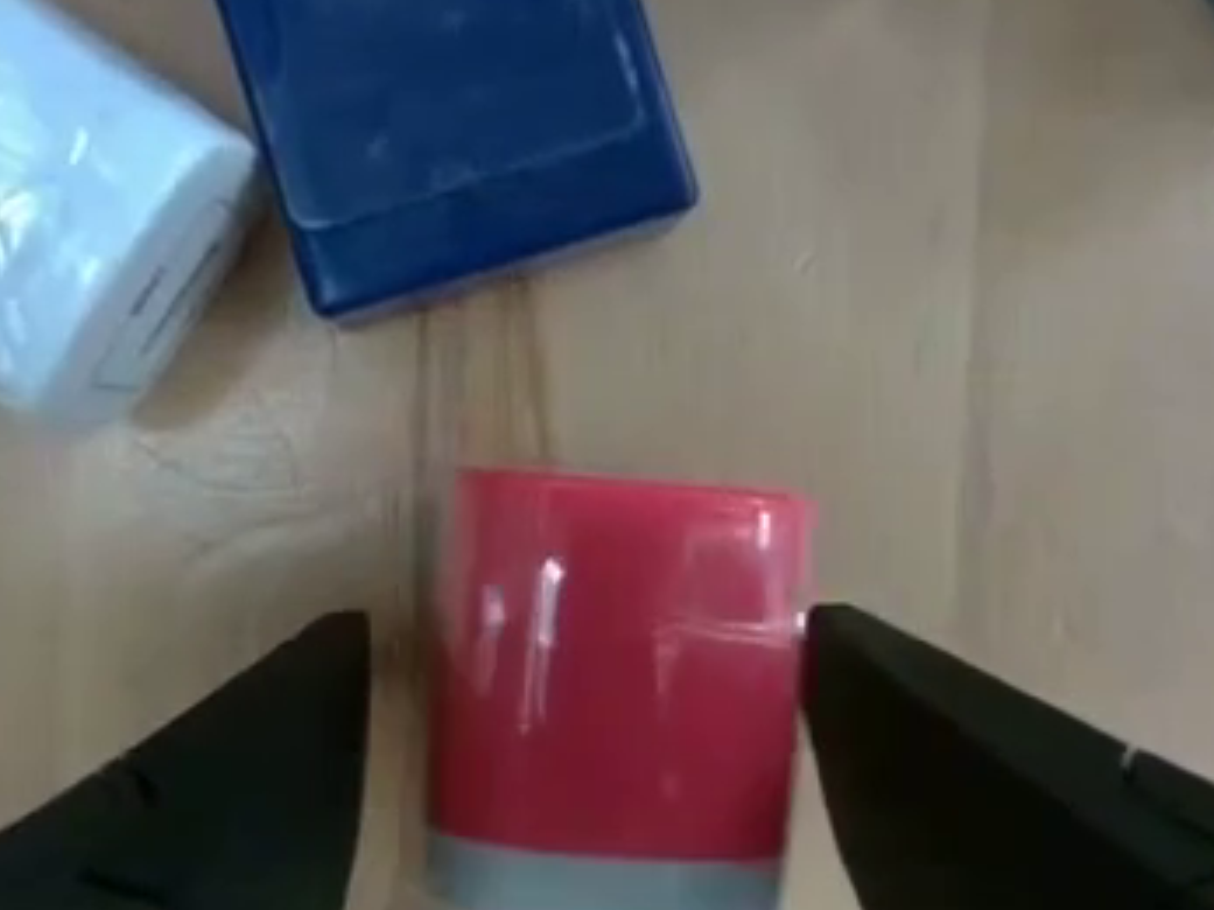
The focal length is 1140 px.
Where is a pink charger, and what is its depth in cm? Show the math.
Location: (624, 586)
Opposite edges: (434, 696), (797, 723)
Size in the image = √((797 − 434)² + (723 − 696)²) = 364 px
True size ≈ 3.0 cm
Depth = focal length × true size / size in the image = 1140 × 3.0 / 364 = 9.4 cm
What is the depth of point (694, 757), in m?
0.089
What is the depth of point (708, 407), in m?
0.113
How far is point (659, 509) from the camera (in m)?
0.089
